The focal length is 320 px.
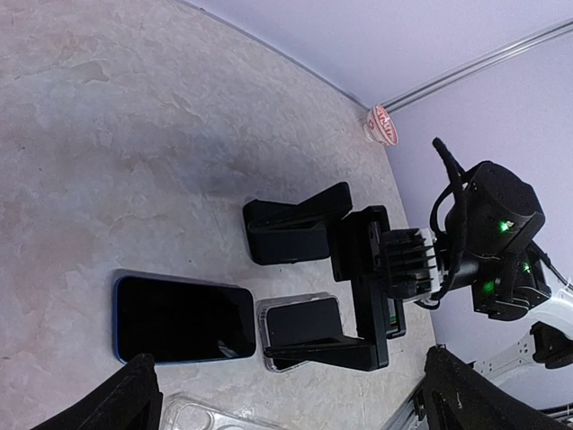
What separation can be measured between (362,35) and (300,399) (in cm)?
68.9

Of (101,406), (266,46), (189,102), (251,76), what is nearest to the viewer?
(101,406)

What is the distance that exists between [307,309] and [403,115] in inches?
30.07

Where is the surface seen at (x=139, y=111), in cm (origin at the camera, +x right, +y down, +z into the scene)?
(-15.0, -10.6, 29.0)

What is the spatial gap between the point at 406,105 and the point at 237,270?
82.0 centimetres

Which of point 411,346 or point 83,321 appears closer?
point 83,321

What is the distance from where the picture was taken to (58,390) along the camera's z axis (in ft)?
0.523

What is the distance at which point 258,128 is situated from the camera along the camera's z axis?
0.437 meters

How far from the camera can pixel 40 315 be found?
0.557 feet

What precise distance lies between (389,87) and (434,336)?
707 mm

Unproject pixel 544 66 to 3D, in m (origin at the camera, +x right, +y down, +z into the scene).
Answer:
(0.730, -0.421, 0.618)

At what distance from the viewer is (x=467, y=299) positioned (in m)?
0.761

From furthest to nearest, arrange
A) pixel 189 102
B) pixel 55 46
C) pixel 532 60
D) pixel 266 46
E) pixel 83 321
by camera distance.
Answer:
1. pixel 532 60
2. pixel 266 46
3. pixel 189 102
4. pixel 55 46
5. pixel 83 321

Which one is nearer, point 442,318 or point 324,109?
point 324,109

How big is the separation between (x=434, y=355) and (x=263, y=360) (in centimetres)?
25.8

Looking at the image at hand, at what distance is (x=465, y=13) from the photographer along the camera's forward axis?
555 mm

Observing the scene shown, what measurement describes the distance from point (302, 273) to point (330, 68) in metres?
0.531

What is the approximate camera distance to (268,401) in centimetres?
29.6

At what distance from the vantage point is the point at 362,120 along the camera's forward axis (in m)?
0.796

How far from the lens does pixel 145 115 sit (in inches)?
11.62

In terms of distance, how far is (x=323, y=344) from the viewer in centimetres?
21.8

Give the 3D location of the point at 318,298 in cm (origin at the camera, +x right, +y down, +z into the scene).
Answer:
(4.3, 11.0, 41.1)

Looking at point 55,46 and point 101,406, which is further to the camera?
point 55,46
